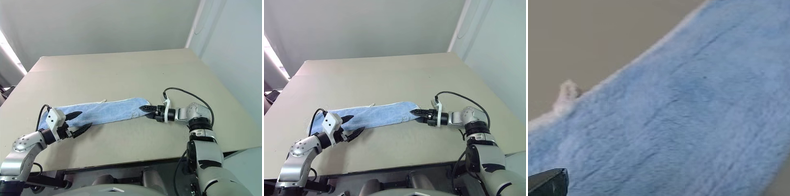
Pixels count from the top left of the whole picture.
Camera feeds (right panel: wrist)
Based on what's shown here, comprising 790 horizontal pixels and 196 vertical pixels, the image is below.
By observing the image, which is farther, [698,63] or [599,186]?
[698,63]

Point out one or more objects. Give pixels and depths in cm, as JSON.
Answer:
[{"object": "towel", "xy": [712, 108], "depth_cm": 19.1}]

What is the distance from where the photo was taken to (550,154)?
17.3cm

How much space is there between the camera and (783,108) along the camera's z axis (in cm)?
19.2

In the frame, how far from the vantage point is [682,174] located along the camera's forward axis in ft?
0.526

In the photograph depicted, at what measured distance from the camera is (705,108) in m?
0.190

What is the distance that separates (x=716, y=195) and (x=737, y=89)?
6.7 cm

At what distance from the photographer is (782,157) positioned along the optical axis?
0.562 ft

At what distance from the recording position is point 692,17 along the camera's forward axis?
0.884 feet

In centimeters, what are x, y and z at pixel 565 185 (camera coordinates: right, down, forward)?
(-2.6, 2.4, 10.3)

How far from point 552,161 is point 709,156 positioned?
2.78 inches

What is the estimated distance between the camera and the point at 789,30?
237 millimetres

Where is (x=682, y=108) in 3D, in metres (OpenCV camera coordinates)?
(0.012, 0.006, 0.189)

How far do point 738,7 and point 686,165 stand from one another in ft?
0.463

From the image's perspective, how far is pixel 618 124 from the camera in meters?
0.183

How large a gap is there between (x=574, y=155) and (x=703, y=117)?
6.4 centimetres
